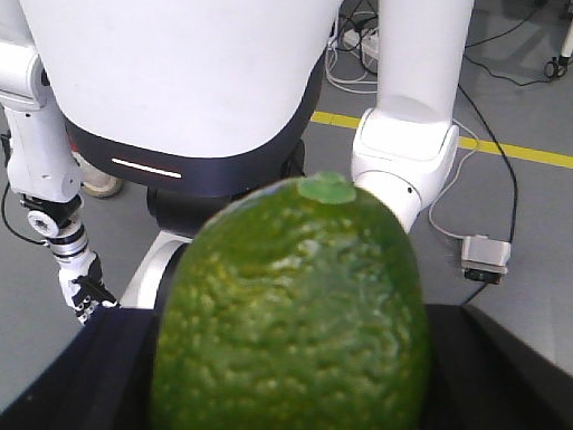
Judging by eye, pixel (70, 84) is 515 mm from the camera.
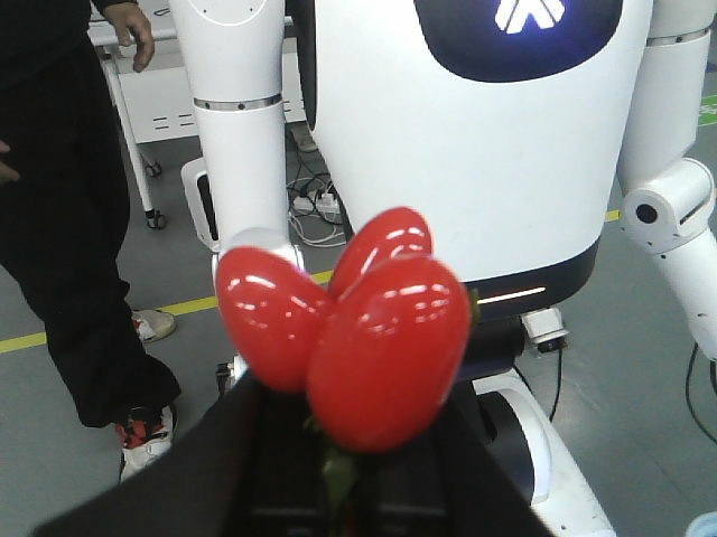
Judging by eye, pixel (514, 305) is 556 mm from the camera.
